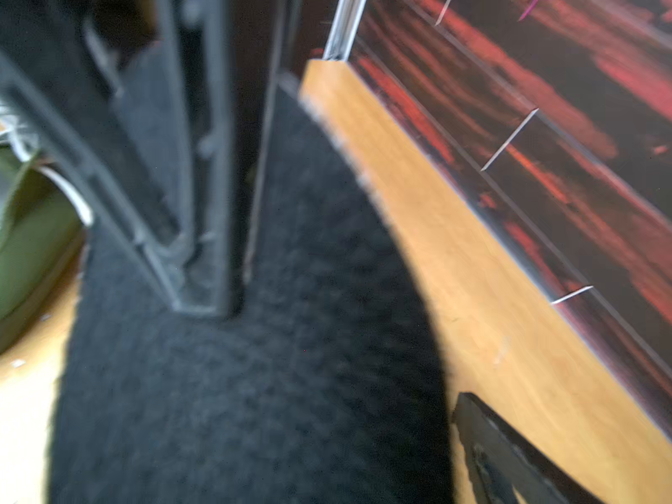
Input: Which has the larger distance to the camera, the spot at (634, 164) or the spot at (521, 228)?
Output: The farther one is the spot at (521, 228).
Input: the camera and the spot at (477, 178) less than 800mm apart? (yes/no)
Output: Yes
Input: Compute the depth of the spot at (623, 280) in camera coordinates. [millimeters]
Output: 403mm or so.
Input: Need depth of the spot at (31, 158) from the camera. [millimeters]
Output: I'd estimate 200mm.
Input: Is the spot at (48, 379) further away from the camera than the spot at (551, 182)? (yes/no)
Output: No
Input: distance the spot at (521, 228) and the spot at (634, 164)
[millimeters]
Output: Best guess: 144mm.
